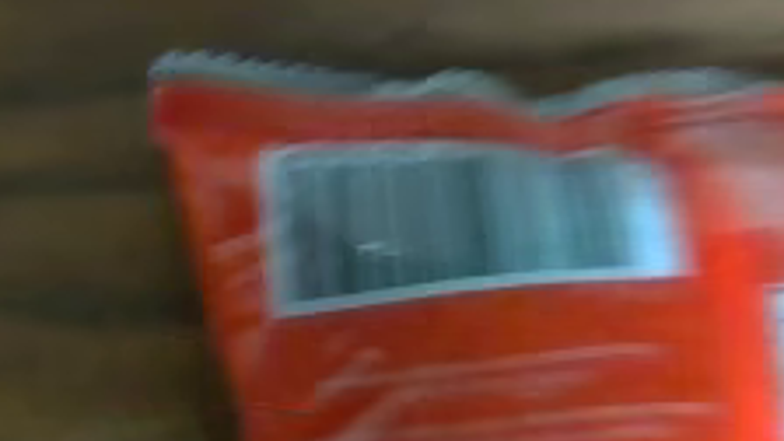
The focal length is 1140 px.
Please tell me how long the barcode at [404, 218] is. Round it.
4 cm
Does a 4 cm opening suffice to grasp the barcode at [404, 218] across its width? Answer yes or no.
Yes
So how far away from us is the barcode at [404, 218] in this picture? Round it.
13 cm
